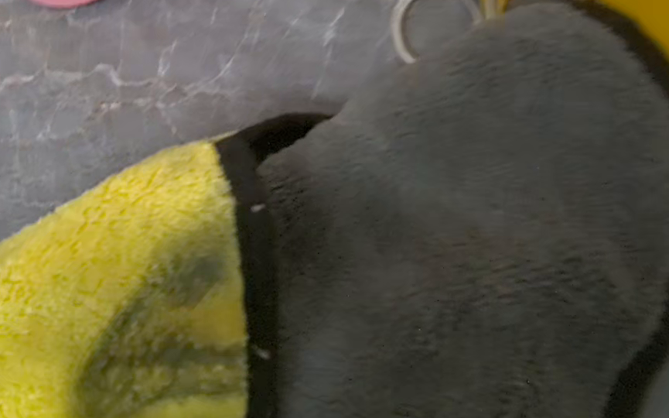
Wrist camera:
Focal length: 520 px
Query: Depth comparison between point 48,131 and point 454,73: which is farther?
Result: point 48,131
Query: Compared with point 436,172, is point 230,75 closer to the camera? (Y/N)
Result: N
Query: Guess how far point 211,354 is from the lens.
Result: 119 mm
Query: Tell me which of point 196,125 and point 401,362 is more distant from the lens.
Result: point 196,125
